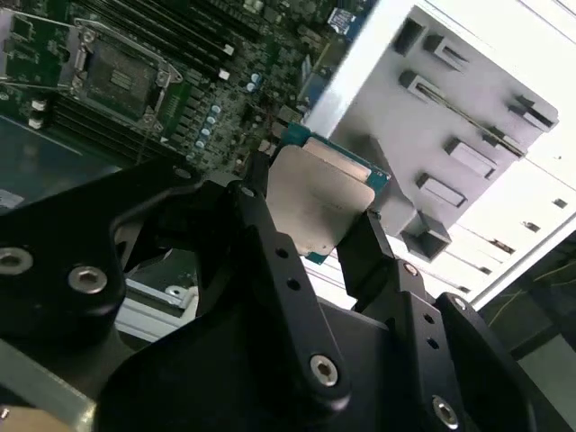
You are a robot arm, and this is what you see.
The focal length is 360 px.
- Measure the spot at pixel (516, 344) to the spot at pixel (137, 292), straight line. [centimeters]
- distance from the spot at pixel (516, 344) to the spot at pixel (137, 292) is roughly 204.7 centimeters
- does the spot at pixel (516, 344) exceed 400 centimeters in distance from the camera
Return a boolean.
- false
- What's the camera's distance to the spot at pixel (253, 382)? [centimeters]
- Relative to the camera, the spot at pixel (253, 382) sits at a depth of 6.3 centimeters.
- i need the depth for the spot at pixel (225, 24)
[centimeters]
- The distance from the camera to the spot at pixel (225, 24) is 31.2 centimeters.
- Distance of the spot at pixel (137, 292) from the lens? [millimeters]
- The spot at pixel (137, 292) sits 279 millimeters from the camera.
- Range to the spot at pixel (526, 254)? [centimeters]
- In camera coordinates, the spot at pixel (526, 254) has a depth of 45.4 centimeters.
